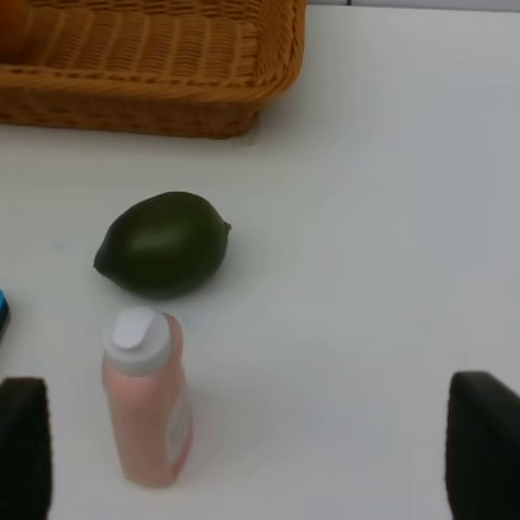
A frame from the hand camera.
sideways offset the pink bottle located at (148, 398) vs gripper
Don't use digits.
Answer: three centimetres left
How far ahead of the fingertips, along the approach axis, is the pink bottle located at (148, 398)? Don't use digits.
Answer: sixteen centimetres
